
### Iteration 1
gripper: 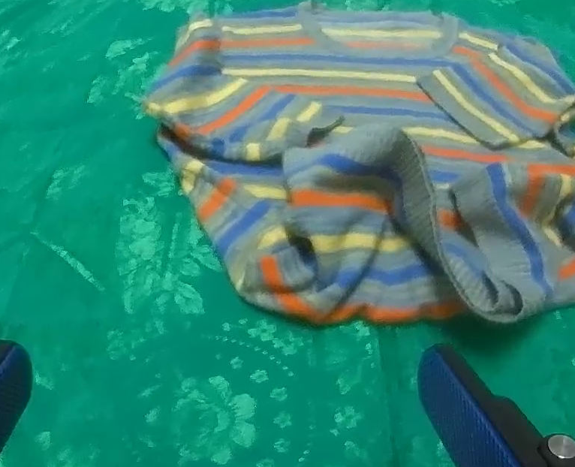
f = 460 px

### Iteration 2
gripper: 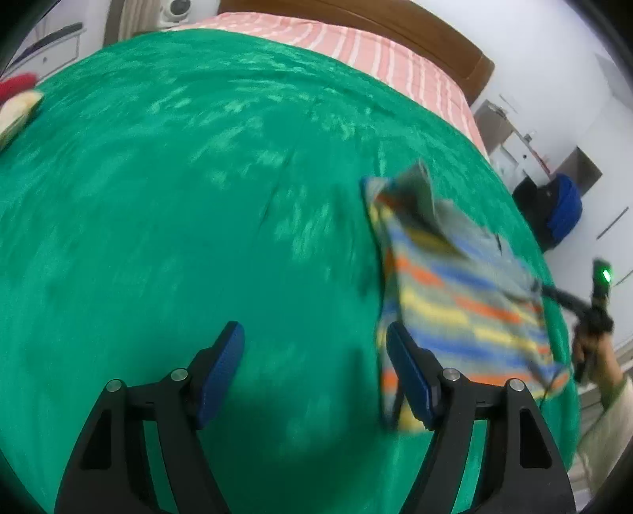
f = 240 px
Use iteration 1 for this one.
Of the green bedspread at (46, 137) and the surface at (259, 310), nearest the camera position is the surface at (259, 310).
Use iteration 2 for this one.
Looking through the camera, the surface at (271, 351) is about 13 centimetres away.
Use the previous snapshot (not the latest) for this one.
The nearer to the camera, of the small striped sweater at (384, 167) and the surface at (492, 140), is the small striped sweater at (384, 167).
